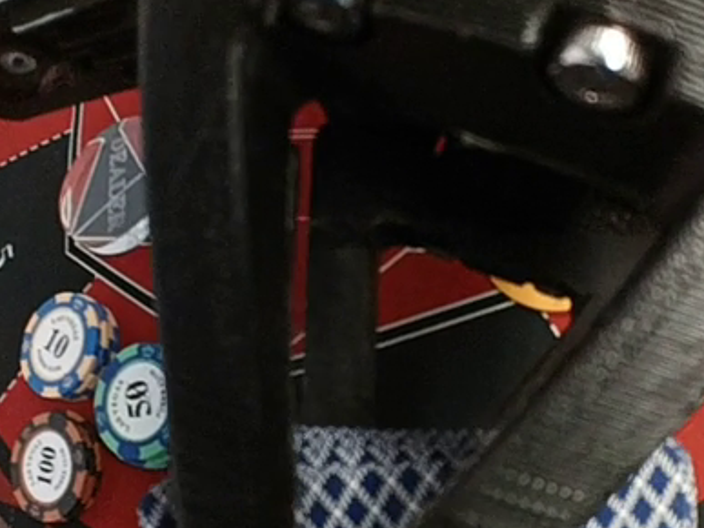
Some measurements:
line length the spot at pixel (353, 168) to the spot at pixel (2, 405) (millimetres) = 206
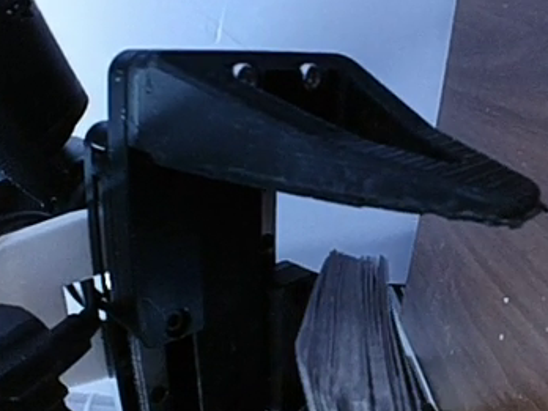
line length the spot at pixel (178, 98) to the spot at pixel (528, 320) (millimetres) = 230
